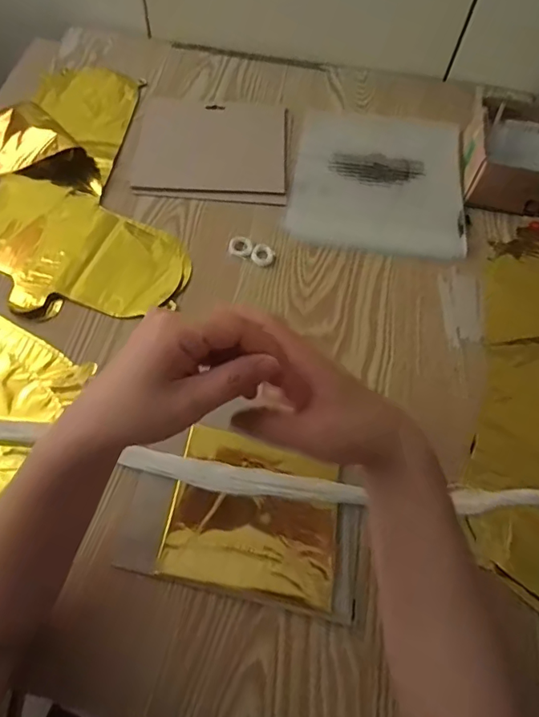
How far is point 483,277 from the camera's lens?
57.1 cm

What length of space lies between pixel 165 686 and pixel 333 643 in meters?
0.13

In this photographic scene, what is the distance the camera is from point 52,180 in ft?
1.95

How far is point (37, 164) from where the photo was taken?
0.59 metres

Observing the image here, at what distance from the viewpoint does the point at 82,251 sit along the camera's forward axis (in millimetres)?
547

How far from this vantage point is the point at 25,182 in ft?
1.94

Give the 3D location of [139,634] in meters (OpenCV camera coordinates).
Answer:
(-0.102, 0.209, 0.416)

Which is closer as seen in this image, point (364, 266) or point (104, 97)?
point (364, 266)

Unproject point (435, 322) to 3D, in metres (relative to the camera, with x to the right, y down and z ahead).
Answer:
(0.176, -0.043, 0.543)

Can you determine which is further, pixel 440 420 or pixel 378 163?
pixel 378 163

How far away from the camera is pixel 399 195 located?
713mm

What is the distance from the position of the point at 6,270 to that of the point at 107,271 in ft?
0.37

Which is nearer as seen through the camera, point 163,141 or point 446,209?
point 163,141

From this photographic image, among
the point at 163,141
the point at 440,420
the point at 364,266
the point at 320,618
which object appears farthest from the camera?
the point at 163,141

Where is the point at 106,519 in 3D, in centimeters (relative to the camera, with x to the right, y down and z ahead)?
(-14.1, 13.4, 44.4)

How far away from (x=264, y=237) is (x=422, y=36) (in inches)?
14.83

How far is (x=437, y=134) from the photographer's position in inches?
27.09

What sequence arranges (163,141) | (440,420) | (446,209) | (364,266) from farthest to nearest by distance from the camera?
1. (446,209)
2. (163,141)
3. (364,266)
4. (440,420)

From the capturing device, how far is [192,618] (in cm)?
42.1

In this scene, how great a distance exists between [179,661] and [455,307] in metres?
0.42

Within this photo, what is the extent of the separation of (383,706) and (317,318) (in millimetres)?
322

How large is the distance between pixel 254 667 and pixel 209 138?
583mm

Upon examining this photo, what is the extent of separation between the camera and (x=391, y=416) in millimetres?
300
